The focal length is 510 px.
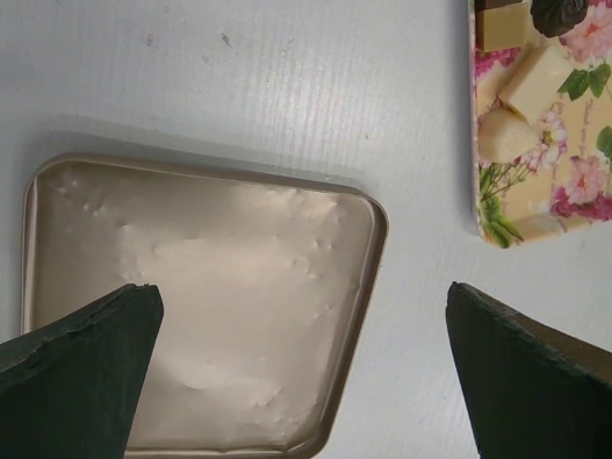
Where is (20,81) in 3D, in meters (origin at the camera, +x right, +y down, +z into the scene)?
(-0.126, -0.065, 0.219)

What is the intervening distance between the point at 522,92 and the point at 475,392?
199 millimetres

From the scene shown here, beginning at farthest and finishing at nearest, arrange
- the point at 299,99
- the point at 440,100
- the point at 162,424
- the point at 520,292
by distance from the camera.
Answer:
the point at 520,292, the point at 162,424, the point at 440,100, the point at 299,99

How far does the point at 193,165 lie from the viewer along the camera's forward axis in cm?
25.4

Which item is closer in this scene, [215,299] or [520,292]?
[215,299]

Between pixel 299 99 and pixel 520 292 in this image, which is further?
pixel 520 292

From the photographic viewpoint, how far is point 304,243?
284mm

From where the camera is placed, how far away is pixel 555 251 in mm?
341

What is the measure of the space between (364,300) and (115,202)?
0.15m

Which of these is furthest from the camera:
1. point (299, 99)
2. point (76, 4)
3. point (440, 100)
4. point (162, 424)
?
point (162, 424)

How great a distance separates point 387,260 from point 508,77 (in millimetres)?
124

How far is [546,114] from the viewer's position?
294 mm

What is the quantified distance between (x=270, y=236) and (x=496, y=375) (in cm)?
18.0

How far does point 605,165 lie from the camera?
0.32 metres

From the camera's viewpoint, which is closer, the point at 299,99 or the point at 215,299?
the point at 299,99

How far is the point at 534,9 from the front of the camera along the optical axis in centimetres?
26.8

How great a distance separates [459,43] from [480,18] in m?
0.02

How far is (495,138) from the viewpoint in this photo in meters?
0.28

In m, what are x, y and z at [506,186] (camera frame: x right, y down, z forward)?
(0.122, -0.026, 0.307)

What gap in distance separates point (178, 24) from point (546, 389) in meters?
0.21

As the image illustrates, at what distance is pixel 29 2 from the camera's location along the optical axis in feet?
0.69

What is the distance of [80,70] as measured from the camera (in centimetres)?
22.4

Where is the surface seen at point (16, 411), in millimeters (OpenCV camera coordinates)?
(-46, 29, 78)
